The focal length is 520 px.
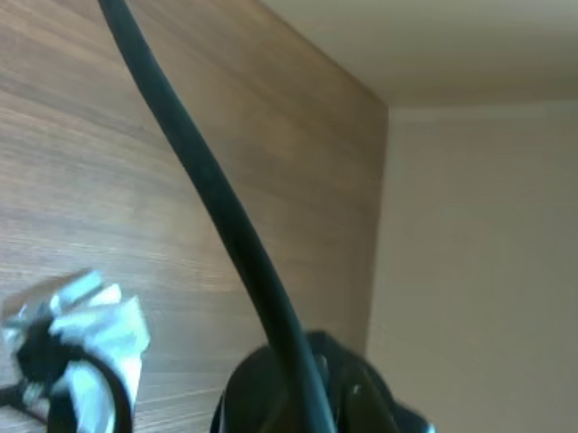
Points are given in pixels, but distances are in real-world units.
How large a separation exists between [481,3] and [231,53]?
12.48 inches

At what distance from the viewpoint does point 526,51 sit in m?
0.712

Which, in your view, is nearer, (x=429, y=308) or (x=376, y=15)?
(x=376, y=15)

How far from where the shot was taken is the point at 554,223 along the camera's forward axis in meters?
0.826

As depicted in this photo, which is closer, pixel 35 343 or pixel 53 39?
pixel 35 343

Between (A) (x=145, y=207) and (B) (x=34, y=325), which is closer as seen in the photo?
(B) (x=34, y=325)

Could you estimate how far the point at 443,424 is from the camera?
35.27 inches

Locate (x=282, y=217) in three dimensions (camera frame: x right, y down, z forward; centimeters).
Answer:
(-0.7, 0.1, 74.6)

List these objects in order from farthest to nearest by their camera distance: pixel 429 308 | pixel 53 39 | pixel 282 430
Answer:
pixel 429 308 → pixel 53 39 → pixel 282 430

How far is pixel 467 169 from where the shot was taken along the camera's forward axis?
917 mm

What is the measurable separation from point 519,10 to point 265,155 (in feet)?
1.237

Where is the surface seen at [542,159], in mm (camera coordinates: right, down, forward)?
(435, -97, 845)

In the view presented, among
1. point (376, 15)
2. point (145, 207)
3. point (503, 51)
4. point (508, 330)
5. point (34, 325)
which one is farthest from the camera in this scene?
point (508, 330)

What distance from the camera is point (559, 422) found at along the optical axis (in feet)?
2.607

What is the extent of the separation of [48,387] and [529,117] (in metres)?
0.868

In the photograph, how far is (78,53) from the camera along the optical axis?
48.6 centimetres

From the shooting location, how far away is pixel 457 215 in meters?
0.919

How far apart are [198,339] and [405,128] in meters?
0.592

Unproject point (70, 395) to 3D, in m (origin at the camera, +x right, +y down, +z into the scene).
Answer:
(-0.083, 0.068, 0.207)

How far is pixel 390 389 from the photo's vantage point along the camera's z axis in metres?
0.957

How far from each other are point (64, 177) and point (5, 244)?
75 mm

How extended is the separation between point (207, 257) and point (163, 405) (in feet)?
0.557

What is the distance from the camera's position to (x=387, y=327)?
0.974m
